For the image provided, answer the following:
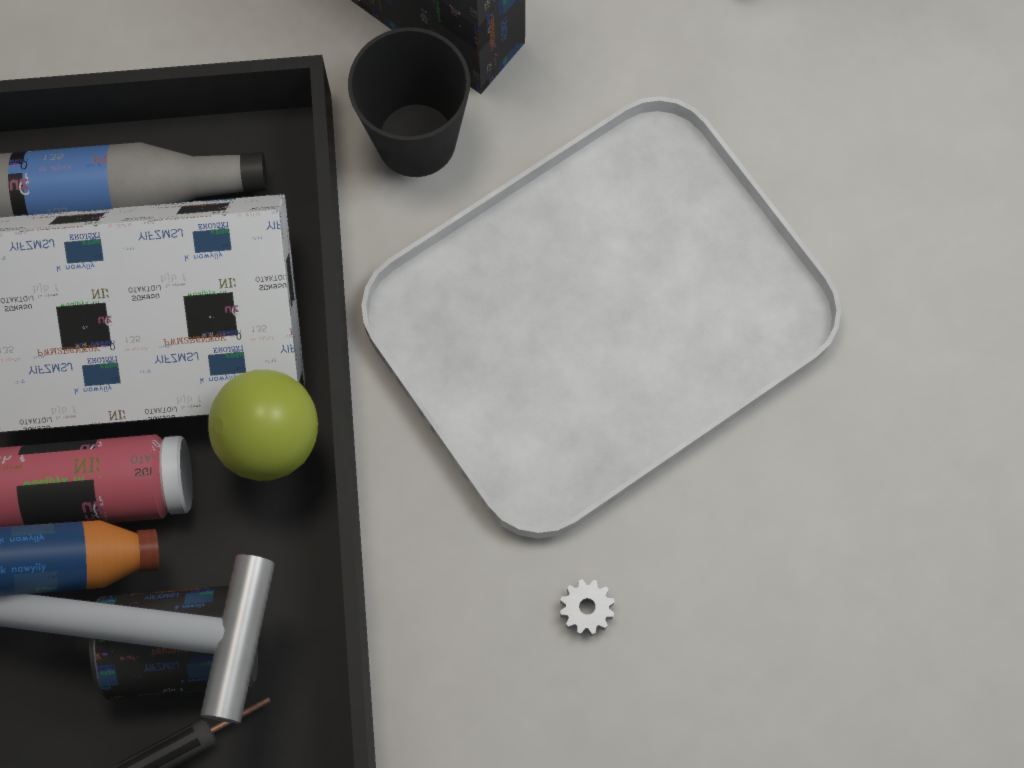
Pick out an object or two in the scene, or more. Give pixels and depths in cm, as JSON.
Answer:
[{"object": "hammer", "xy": [169, 630], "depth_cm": 125.8}, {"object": "bottle", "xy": [72, 556], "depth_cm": 129.7}]

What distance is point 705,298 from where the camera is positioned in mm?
1444

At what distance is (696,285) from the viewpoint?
144.7 centimetres

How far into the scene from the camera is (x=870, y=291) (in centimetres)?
144.8

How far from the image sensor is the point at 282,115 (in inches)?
58.47

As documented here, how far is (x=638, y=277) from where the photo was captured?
1448 mm

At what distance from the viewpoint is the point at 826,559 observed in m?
1.392

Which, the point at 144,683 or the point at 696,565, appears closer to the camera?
the point at 144,683

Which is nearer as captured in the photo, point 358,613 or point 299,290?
point 358,613

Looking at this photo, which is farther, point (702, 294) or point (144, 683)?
point (702, 294)

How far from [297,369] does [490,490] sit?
0.172 meters

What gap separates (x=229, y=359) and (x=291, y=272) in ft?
0.276

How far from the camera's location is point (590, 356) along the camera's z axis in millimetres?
1431

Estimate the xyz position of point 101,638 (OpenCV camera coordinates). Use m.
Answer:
(-0.284, 0.176, 1.283)

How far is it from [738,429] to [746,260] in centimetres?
13.6

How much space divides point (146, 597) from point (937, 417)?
1.997 ft

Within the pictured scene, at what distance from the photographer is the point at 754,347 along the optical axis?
143.3 cm

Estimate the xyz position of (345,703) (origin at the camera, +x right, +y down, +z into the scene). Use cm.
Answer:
(-12.2, 23.5, 136.1)
